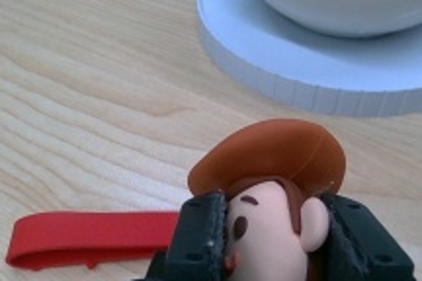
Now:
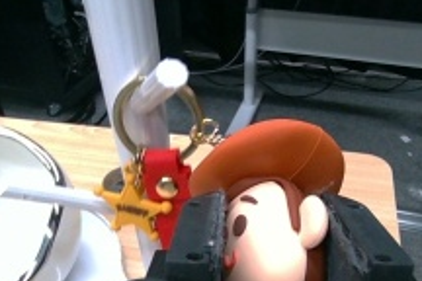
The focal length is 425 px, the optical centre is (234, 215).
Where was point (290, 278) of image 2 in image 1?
moved
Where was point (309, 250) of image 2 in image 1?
moved
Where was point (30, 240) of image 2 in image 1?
out of view
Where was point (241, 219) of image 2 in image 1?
moved
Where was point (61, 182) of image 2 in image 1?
out of view
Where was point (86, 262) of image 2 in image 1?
out of view
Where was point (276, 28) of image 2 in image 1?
out of view
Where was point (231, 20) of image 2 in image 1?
out of view
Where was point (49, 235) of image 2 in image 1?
out of view
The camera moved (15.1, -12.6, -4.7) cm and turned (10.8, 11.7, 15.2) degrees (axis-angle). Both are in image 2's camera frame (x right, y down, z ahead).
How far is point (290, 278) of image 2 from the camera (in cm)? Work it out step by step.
Same point in image 1: it moved, so can't triangulate
Estimated depth ≈ 9.0 cm
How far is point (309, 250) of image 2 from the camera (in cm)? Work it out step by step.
Same point in image 1: it moved, so can't triangulate
Estimated depth ≈ 9.5 cm
